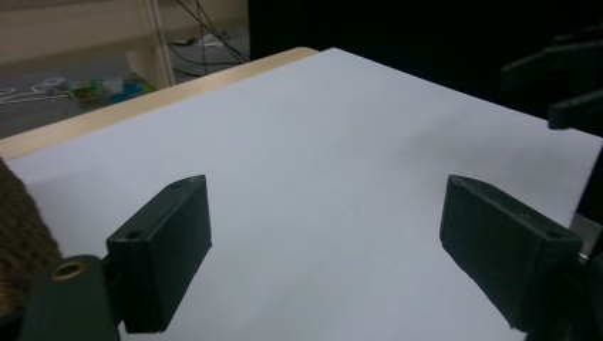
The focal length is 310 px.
which one is more distant pixel <413, 63> or pixel <447, 256>
Reply in plain English.
Answer: That's pixel <413, 63>.
I'd like to know the distance between pixel <447, 256> and pixel <563, 172>. Reply in plain English.
Answer: That's roughly 24.4 cm.
Please tell me the depth of pixel <563, 172> as seen from the camera. Reply in plain English.
Answer: That's 39.6 cm.
Identify the one closer to the camera: pixel <340, 283> or pixel <363, 208>. Reply in plain English.
Answer: That's pixel <340, 283>.
pixel <194, 262> vs pixel <297, 260>, which is further away
Reply in plain English.
Answer: I'd go with pixel <297, 260>.
Using depth, how far is pixel <297, 260> from pixel <340, 283>? Reply in plain English.
Answer: Approximately 4.2 cm.
